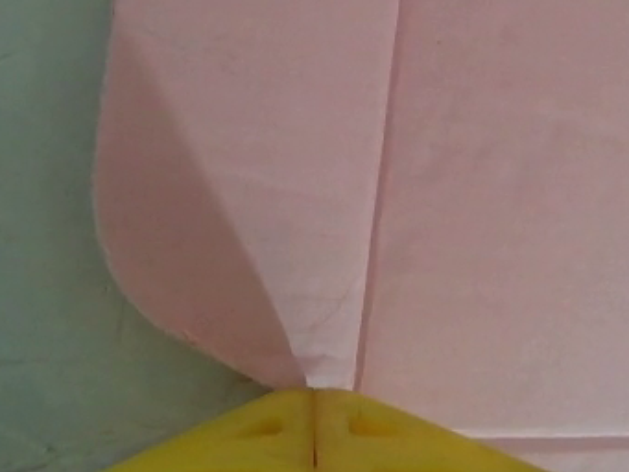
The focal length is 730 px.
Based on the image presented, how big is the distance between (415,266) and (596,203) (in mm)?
31

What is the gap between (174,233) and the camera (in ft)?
0.288

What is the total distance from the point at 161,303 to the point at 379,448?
0.031 metres

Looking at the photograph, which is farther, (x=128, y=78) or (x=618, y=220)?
(x=618, y=220)

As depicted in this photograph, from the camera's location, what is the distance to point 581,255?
10.9 centimetres

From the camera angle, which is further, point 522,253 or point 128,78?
point 522,253

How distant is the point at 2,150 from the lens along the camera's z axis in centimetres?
8.2

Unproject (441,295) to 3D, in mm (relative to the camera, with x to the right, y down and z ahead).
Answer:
(18, 8, 102)

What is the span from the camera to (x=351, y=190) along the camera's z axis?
0.095m

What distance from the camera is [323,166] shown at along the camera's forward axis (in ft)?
0.305

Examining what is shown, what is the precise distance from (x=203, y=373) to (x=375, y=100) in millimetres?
41

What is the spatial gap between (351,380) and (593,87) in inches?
2.21

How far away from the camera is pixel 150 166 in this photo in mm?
86

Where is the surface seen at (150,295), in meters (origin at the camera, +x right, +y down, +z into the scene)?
(-0.020, 0.007, 0.089)

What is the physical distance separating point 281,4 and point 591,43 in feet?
0.161

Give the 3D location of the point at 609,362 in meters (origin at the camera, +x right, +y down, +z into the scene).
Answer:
(0.045, 0.019, 0.113)

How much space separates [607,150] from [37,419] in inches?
3.43

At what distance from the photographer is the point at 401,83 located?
0.096 metres

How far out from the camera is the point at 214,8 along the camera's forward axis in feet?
0.282

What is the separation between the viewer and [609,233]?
0.110 meters

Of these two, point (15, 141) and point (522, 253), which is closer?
point (15, 141)
